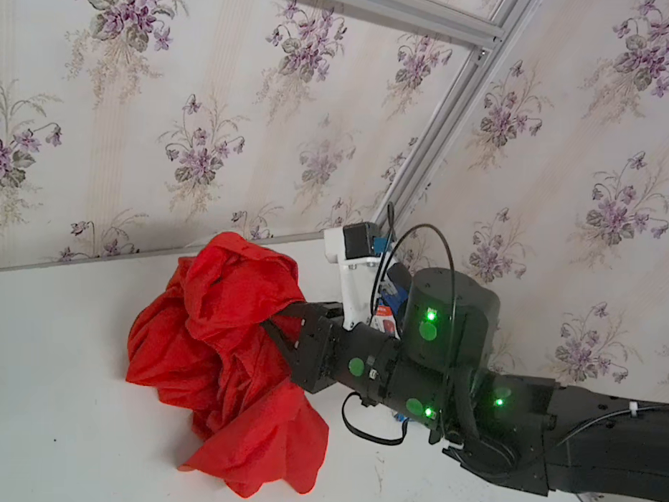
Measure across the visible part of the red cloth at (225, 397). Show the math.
Actual span ≈ 22.9 cm
Edges: (199, 253), (244, 497)
Span in pixels = sqrt((244 - 199)^2 + (497 - 253)^2) = 248 px
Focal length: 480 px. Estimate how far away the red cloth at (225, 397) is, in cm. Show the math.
Depth = focal length * actual span / span in pixels = 480 * 22.9 / 248 = 44.3 cm
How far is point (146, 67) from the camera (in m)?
0.547
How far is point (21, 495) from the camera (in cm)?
41.5
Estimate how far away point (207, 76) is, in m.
0.595
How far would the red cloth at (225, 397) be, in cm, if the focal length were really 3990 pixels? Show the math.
Depth = focal length * actual span / span in pixels = 3990 * 22.9 / 248 = 368.4 cm
